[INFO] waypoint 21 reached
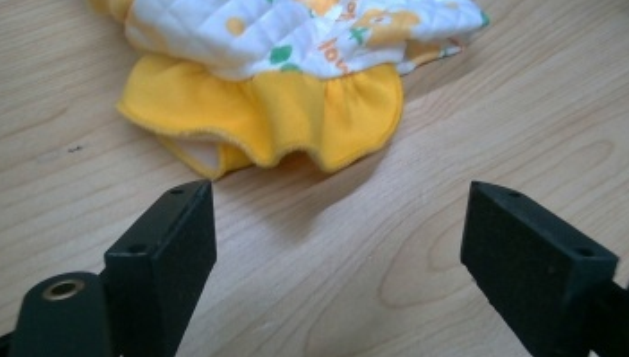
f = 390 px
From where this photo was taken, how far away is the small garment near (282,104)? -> 12.2 centimetres.
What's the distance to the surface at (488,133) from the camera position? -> 16.5 centimetres.
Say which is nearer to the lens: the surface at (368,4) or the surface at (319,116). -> The surface at (319,116).
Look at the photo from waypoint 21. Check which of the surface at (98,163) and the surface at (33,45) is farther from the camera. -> The surface at (33,45).
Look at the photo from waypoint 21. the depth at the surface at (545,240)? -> 7.1 centimetres.
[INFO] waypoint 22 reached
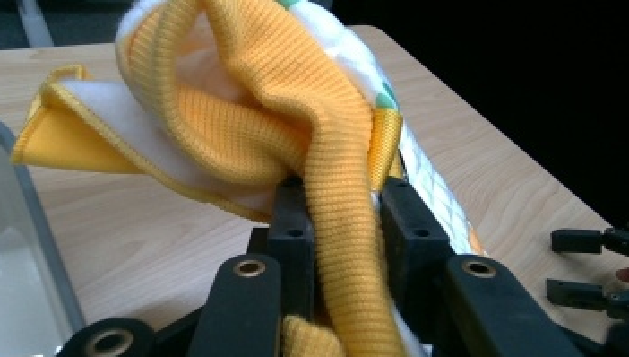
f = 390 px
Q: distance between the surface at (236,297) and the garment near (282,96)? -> 4.8 centimetres.
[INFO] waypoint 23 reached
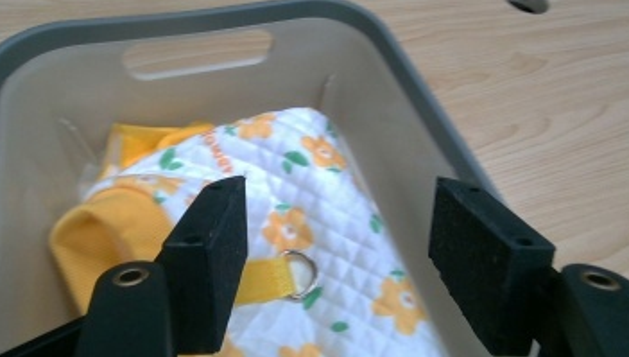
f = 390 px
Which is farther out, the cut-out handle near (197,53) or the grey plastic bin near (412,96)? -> The cut-out handle.
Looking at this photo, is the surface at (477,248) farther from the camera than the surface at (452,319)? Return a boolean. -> False
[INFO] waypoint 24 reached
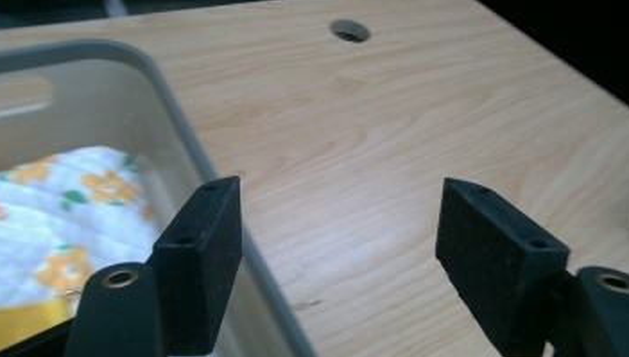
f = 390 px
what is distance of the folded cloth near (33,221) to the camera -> 20.3 centimetres.
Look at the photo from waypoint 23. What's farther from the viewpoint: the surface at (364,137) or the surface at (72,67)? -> The surface at (364,137).
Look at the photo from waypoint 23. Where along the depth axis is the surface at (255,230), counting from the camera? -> 20.0 centimetres.
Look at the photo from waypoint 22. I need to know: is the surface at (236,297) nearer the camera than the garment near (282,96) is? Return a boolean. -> True
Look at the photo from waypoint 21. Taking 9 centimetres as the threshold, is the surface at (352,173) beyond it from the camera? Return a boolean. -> True
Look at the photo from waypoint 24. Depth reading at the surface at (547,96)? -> 45.3 centimetres.
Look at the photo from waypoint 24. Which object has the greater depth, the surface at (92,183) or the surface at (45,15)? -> The surface at (45,15).
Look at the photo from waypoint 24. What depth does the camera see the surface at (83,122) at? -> 24.7 centimetres.
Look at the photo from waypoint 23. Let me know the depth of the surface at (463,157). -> 17.3 centimetres.
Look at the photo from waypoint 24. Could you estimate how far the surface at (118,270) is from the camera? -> 6.8 centimetres.
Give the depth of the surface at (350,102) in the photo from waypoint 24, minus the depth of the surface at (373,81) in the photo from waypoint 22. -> 27.5 centimetres.
